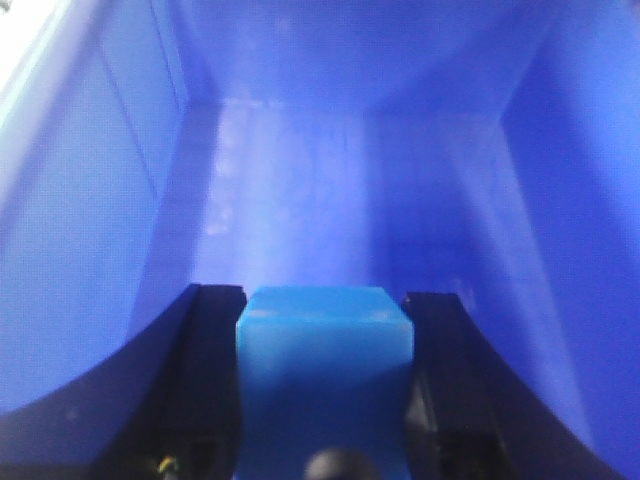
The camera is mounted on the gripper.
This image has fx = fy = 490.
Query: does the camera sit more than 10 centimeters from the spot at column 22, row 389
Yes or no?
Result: Yes.
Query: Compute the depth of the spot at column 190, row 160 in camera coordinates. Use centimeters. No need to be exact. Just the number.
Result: 43
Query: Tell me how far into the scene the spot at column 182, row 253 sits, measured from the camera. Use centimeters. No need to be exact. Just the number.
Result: 38
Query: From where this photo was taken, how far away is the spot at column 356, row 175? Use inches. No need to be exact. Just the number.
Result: 17
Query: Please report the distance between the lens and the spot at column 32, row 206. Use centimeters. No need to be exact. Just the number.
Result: 22
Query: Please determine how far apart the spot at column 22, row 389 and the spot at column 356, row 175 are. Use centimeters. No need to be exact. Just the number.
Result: 30
